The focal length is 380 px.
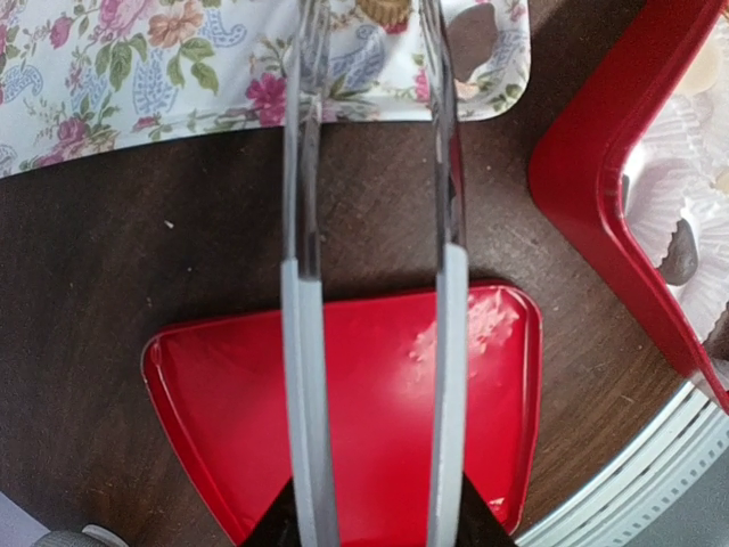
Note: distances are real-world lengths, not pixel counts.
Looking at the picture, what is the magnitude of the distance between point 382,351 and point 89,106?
173mm

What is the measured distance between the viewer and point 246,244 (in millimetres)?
152

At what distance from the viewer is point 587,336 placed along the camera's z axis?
0.17 metres

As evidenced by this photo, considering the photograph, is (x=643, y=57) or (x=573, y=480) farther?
(x=573, y=480)

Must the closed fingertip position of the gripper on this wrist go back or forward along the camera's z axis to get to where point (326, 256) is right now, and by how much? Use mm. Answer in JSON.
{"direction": "forward", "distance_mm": 61}

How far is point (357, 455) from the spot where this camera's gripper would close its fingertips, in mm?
102

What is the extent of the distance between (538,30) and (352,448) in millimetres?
215

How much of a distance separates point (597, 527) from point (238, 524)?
0.878ft

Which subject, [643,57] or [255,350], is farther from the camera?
[255,350]

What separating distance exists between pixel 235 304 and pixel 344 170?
0.07 metres

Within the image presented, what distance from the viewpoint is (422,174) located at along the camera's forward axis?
14.5 cm

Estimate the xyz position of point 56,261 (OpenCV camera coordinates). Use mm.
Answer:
(-162, -12, 150)

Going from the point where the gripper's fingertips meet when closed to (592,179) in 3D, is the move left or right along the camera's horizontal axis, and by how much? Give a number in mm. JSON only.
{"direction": "right", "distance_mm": 63}

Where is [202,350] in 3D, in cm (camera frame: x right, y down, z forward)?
(-8.1, 3.1, 16.6)

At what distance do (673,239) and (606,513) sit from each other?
22.1cm

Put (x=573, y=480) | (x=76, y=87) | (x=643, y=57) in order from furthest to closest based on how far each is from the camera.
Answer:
(x=573, y=480), (x=76, y=87), (x=643, y=57)

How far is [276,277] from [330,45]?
96mm

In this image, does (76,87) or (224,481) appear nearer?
(76,87)

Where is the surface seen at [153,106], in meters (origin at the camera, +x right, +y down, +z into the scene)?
(-0.090, -0.073, 0.127)

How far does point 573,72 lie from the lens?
131mm

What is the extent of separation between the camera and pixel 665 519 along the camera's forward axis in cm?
23.5

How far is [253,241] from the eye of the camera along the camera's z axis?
5.95 inches

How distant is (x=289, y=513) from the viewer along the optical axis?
0.07 metres

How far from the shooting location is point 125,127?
12.8cm

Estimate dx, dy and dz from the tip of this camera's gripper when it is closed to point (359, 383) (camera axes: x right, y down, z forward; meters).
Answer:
(-0.008, -0.007, 0.080)

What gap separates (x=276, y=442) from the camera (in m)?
0.18

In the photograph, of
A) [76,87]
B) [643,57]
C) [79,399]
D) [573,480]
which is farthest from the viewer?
[573,480]
